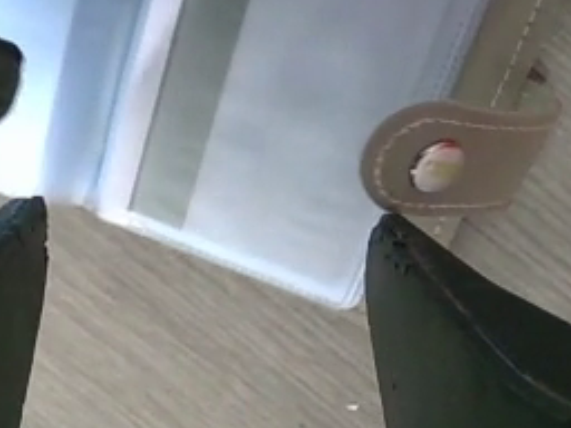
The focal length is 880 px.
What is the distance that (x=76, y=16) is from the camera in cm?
17.1

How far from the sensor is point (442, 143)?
0.141 metres

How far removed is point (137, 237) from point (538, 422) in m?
0.141

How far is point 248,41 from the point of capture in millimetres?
169

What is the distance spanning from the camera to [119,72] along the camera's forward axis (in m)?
0.176

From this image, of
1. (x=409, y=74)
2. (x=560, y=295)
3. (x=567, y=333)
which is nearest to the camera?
(x=567, y=333)

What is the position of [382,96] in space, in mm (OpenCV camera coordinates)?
(19, -23, 170)

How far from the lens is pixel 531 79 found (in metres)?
0.172

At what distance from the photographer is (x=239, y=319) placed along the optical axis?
20.8 cm

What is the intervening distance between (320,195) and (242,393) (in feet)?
0.203

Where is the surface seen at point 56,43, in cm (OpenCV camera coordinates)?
(-4.7, -3.5, 17.4)

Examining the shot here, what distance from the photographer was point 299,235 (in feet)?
0.606

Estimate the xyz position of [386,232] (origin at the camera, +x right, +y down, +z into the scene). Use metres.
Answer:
(0.015, 0.003, 0.135)

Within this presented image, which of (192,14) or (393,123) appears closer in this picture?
(393,123)

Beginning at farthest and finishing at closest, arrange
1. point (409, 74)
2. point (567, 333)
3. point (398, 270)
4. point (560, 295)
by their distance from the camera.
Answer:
1. point (560, 295)
2. point (409, 74)
3. point (398, 270)
4. point (567, 333)

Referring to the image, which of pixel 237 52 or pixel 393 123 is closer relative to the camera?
pixel 393 123

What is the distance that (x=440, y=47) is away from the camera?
16.4cm

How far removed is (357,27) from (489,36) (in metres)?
0.026

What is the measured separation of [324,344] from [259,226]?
0.037 m

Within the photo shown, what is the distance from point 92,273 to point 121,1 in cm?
7.1

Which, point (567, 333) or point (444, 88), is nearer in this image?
point (567, 333)

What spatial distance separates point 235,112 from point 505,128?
0.177ft

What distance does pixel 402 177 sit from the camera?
142mm
